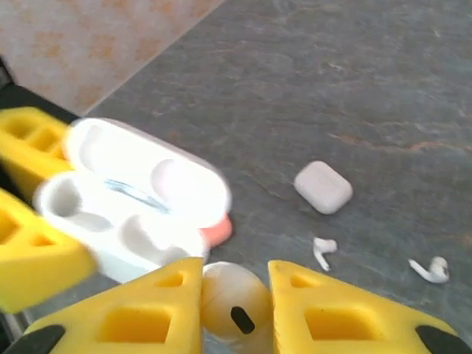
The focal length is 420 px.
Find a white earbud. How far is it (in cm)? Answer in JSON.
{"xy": [439, 274], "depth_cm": 36.1}
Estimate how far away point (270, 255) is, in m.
0.43
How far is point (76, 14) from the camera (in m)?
0.69
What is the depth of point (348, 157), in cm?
48.0
